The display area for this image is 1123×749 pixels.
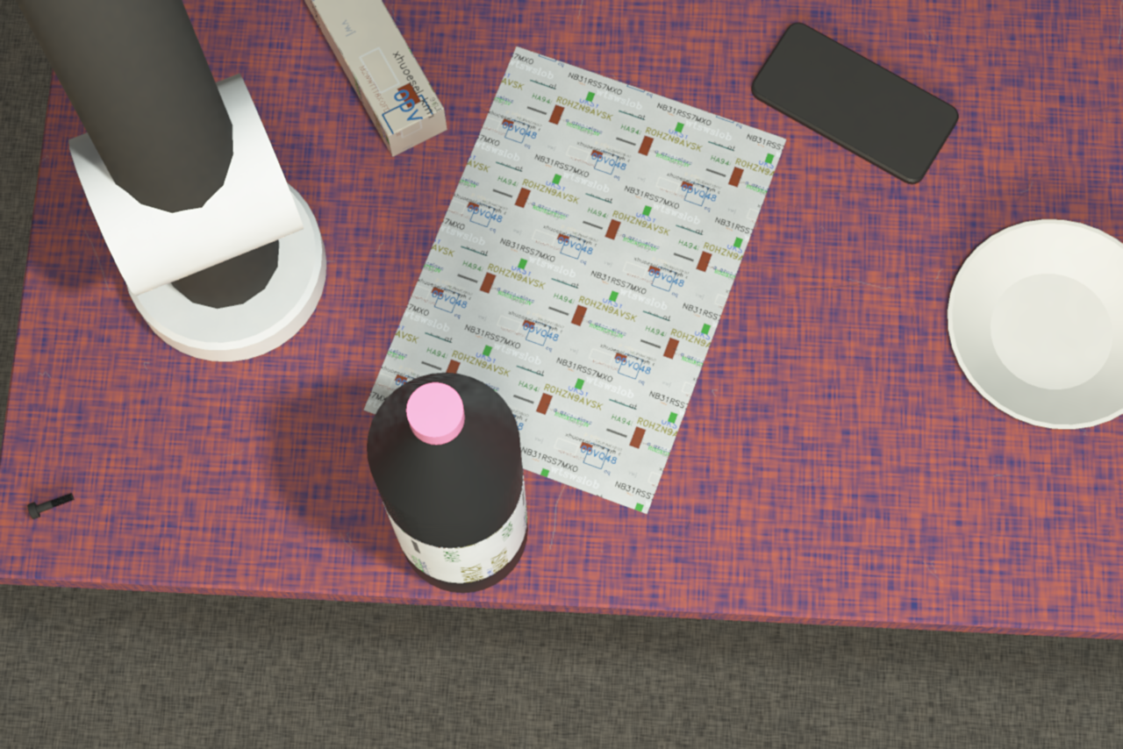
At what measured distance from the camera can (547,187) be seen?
4.616ft

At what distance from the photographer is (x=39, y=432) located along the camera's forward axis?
135.6cm

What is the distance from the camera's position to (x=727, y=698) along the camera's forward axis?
6.724 ft

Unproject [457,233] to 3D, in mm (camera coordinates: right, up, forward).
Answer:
(-74, 101, 1397)

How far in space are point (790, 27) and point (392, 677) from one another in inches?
36.05

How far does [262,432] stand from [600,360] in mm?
241

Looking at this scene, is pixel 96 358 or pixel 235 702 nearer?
pixel 96 358

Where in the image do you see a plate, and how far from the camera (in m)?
(1043, 323), 1.373 m

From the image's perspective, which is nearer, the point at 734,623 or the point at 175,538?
the point at 175,538

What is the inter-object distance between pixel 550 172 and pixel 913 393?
0.304m

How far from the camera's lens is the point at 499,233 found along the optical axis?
1.397 metres

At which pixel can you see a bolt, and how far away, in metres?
[47, 505], 1.333 metres

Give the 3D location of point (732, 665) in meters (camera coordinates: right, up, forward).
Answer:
(0.180, -0.307, 2.059)

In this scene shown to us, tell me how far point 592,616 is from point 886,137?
81.7cm

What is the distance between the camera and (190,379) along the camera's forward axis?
53.82 inches

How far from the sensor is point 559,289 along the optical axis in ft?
4.544

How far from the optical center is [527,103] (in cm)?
142.5

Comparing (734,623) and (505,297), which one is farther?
(734,623)

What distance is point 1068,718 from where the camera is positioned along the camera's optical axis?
2.043 metres
